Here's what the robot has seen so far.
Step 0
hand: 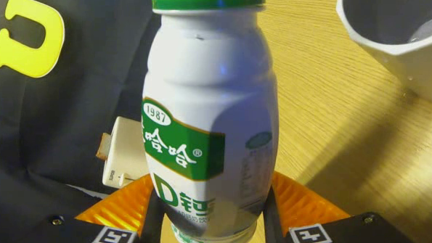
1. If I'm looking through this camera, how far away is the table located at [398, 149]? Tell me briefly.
Roughly 119 mm from the viewpoint.
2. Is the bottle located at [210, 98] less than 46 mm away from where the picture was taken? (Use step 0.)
No
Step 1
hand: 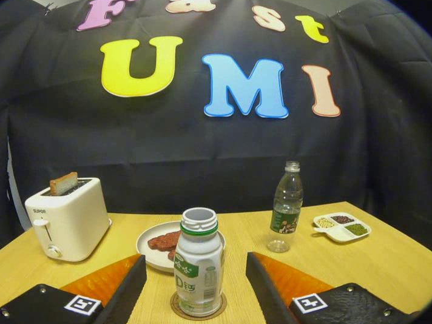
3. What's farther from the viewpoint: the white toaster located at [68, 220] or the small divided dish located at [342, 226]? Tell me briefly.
Looks like the small divided dish.
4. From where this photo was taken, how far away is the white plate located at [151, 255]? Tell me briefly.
Around 347 mm.
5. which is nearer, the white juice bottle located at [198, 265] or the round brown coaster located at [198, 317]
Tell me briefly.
It's the white juice bottle.
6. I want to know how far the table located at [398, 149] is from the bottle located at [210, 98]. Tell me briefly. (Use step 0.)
Close to 131 mm.
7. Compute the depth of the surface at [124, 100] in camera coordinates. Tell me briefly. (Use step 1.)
Roughly 574 mm.
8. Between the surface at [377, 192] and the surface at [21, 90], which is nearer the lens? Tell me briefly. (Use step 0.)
The surface at [377, 192], it seems.
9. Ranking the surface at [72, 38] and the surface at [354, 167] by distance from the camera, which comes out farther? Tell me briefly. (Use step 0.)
The surface at [72, 38].
